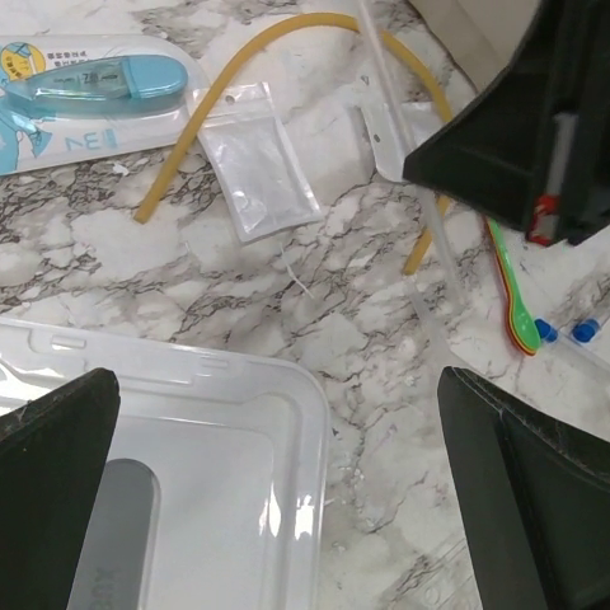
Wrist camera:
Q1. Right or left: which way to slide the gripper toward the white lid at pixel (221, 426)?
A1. Left

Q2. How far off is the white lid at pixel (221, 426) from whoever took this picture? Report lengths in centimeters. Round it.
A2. 29cm

